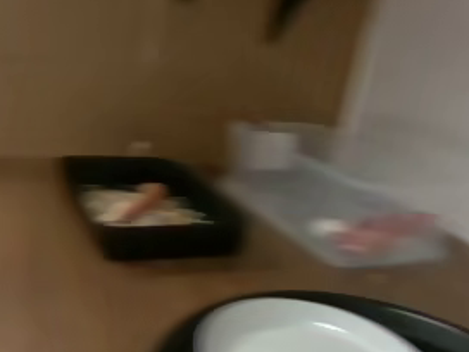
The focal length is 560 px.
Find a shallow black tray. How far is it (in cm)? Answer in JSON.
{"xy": [180, 240], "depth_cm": 64.3}
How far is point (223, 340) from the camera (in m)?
0.477
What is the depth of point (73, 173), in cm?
82.4
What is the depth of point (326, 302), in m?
0.545
